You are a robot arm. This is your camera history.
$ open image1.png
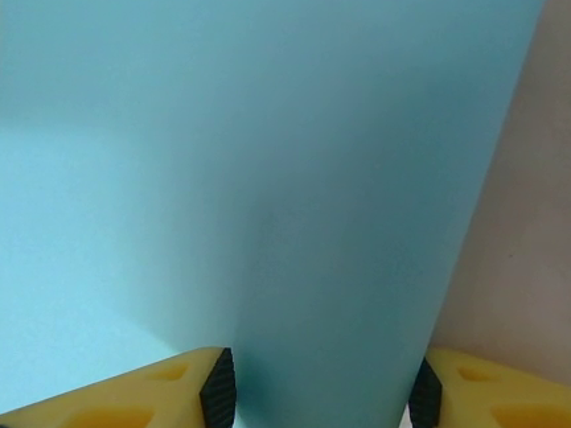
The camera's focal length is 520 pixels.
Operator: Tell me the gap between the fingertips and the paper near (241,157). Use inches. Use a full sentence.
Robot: The distance separating the paper near (241,157) from the fingertips is 1.6 in.
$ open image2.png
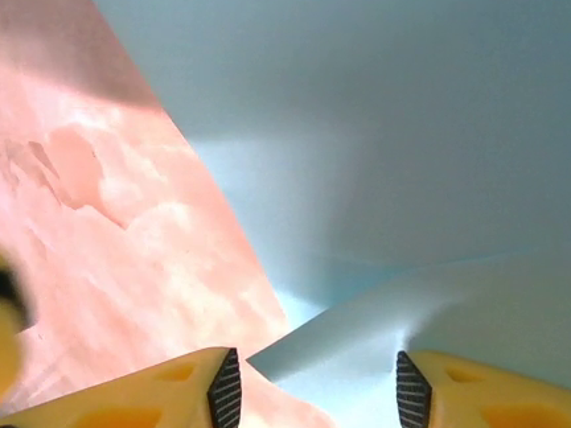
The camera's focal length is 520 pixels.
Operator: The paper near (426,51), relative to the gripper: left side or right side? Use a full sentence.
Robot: Relative to the end effector, the paper near (426,51) falls on the right.
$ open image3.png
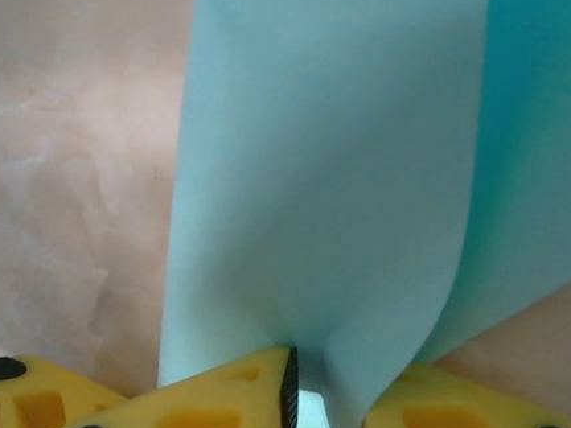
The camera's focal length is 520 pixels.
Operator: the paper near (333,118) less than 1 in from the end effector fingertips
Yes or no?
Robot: No.
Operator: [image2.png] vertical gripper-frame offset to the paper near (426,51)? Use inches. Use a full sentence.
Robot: In the end effector frame, the vertical misalignment between the approach axis and the paper near (426,51) is 2.3 in up.
